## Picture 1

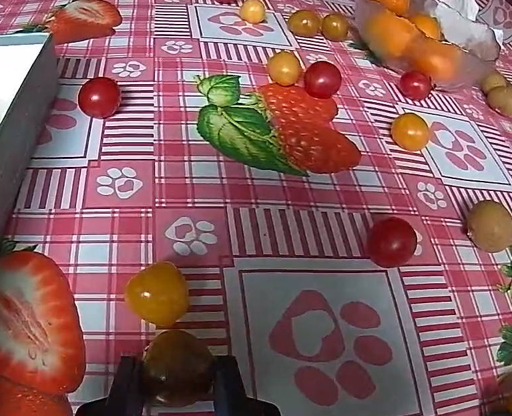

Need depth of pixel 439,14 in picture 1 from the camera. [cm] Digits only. 32
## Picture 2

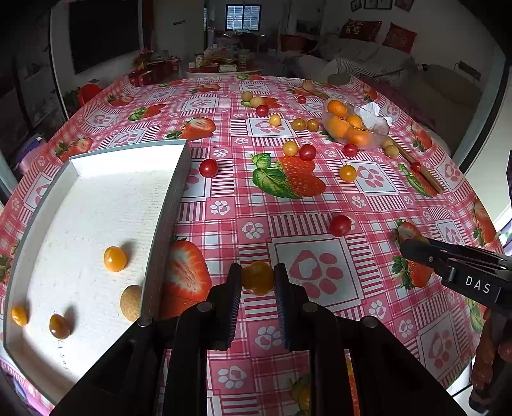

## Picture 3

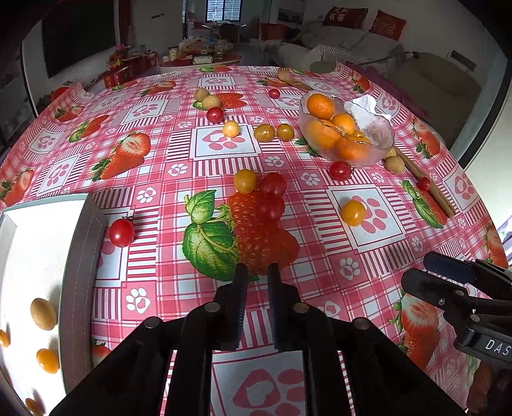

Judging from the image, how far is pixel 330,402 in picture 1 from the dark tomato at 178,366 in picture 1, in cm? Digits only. 6
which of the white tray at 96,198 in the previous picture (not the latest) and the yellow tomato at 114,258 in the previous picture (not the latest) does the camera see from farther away white tray
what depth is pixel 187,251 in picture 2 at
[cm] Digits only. 16
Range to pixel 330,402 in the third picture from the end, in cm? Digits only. 13
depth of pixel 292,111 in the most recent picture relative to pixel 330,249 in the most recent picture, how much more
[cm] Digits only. 13
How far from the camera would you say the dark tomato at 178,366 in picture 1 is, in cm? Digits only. 11
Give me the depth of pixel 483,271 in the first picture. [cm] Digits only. 18
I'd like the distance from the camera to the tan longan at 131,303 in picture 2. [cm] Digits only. 10
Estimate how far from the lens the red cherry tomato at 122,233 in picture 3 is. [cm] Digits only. 12
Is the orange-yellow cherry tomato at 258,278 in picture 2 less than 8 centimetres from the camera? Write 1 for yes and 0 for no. 0
